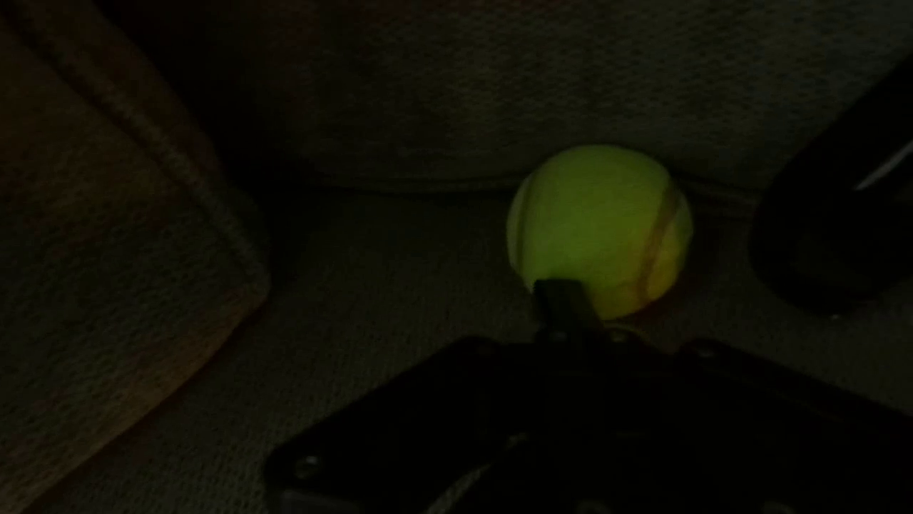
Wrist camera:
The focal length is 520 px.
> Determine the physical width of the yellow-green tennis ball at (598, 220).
58 millimetres, roughly.
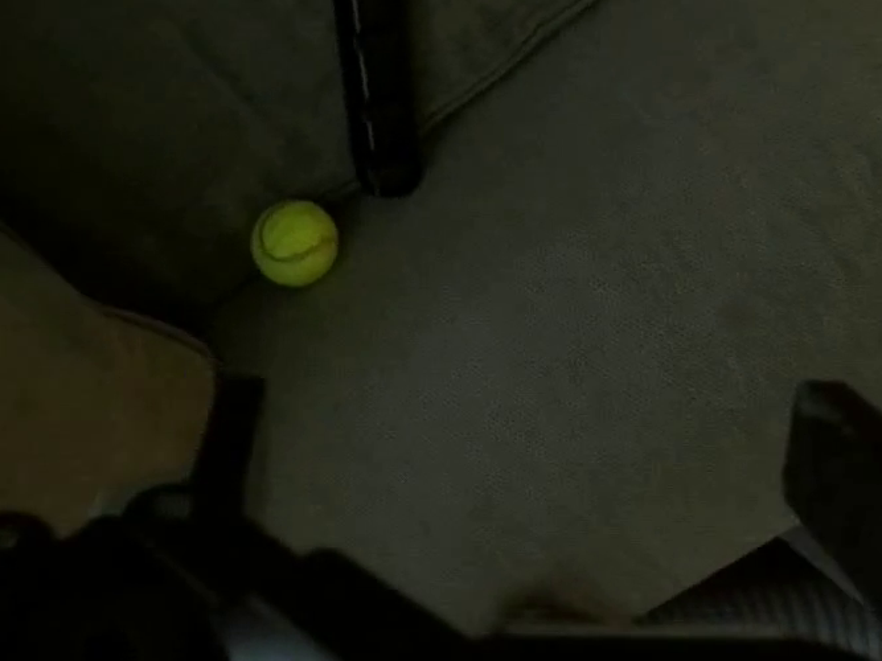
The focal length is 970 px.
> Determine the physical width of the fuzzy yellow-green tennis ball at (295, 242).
63 millimetres, roughly.
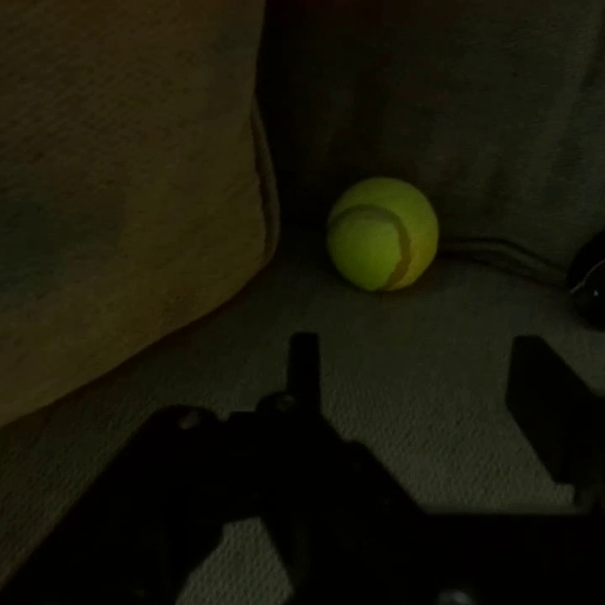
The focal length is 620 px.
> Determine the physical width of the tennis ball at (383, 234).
60 millimetres, roughly.
